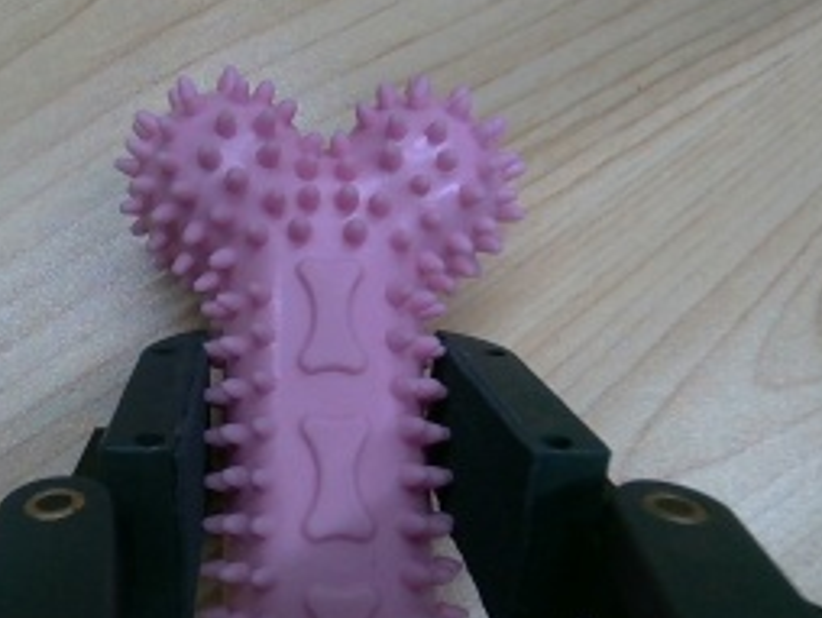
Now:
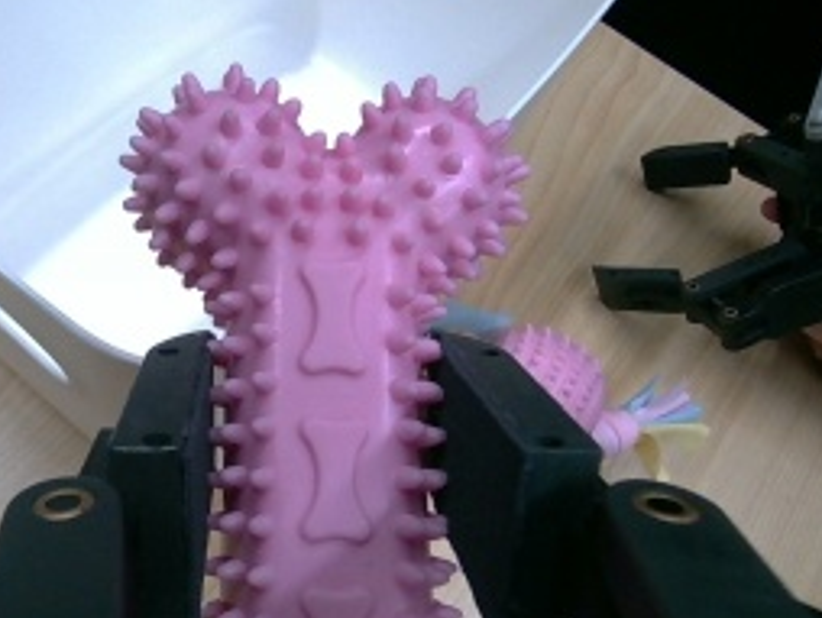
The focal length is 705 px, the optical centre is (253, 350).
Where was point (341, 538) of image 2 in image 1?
moved
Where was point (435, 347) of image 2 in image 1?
on the gripper
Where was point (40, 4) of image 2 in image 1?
out of view
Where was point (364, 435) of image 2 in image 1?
moved
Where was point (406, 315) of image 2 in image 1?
moved
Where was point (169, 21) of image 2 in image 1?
out of view
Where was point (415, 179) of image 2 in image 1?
moved
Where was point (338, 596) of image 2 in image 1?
moved
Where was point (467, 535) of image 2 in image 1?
on the gripper
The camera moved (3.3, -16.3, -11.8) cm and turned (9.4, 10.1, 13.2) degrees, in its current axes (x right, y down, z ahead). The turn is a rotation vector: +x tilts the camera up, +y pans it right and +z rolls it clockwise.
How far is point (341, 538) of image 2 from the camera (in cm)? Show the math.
In image 1: it moved, so can't triangulate
Estimated depth ~ 7.9 cm
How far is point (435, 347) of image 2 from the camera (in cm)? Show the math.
In image 1: it moves with the camera, so can't triangulate
Estimated depth ~ 9.2 cm
